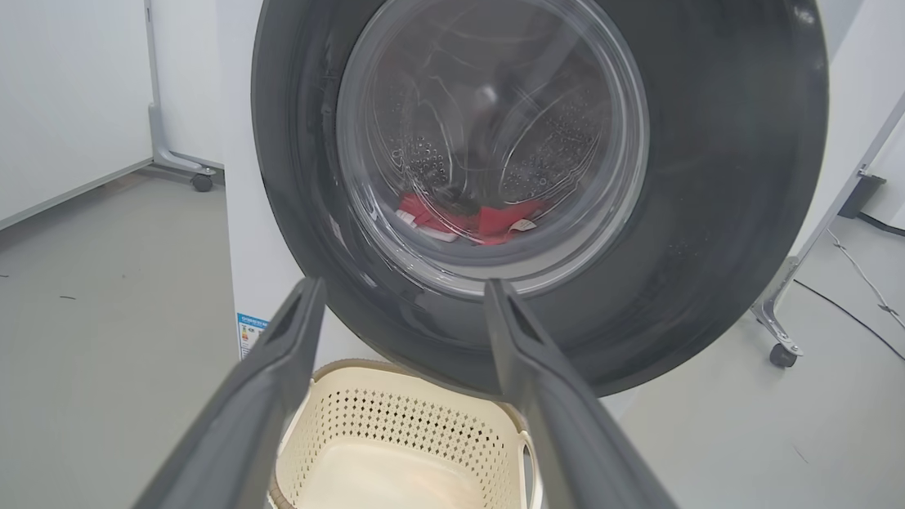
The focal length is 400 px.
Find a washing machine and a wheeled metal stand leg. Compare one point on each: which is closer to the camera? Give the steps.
Washing machine: pixel (526, 106), depth ≈ 40.6 cm
Wheeled metal stand leg: pixel (784, 354), depth ≈ 86.7 cm
Compare the depths: 40.6 < 86.7
Answer: washing machine
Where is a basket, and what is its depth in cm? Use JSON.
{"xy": [402, 449], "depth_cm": 55.2}
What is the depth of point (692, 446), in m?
0.653
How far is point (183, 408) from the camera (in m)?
0.563
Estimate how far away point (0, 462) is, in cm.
44.7
